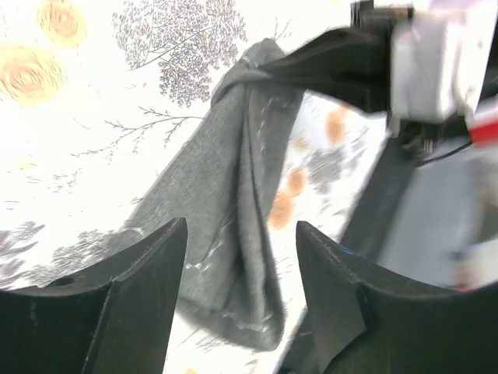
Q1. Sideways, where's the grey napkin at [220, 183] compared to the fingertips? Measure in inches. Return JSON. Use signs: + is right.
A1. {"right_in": -0.7}

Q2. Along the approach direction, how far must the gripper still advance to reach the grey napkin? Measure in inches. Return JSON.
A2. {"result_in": 3.4}

